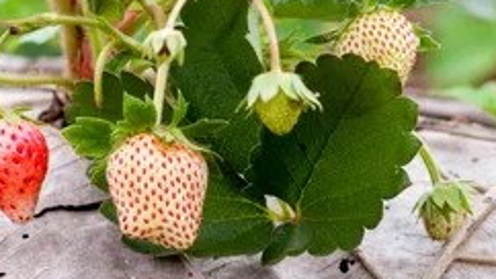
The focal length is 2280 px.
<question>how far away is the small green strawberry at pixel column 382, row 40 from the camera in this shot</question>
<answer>about 0.656 m</answer>
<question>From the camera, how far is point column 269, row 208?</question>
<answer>about 0.698 m</answer>
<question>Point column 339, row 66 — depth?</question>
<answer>about 0.657 m</answer>
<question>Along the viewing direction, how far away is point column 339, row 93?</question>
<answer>about 0.661 m</answer>
